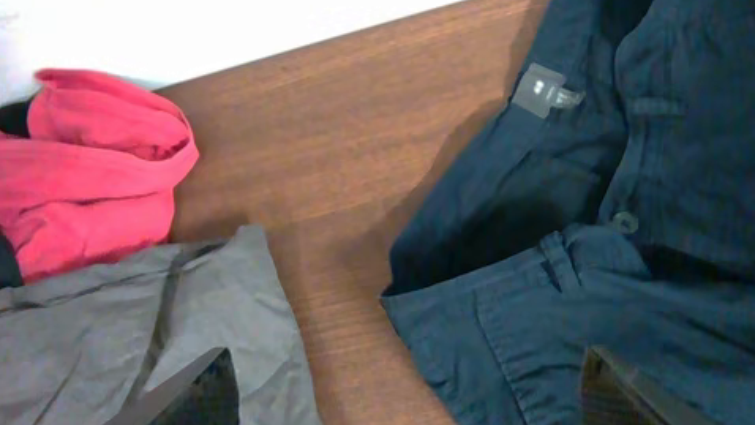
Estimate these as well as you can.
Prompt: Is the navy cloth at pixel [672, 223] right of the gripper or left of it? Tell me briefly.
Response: The navy cloth at pixel [672, 223]? right.

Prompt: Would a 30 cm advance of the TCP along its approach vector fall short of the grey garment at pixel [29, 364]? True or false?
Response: false

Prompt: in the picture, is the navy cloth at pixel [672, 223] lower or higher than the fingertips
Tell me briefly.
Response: The navy cloth at pixel [672, 223] is higher in the picture.

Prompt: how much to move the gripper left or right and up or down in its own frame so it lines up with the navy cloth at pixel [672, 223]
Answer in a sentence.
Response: Aligning the claw with the navy cloth at pixel [672, 223] in gripper coordinates takes 18.0 cm right and 10.2 cm down.

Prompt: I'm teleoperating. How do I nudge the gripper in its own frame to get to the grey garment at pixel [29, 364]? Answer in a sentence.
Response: The gripper should go 26.0 cm left, 18.5 cm down and 18.7 cm forward.

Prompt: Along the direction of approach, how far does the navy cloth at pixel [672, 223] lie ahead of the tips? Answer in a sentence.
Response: I'd say 23.6 cm.

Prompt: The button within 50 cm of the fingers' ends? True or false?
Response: true

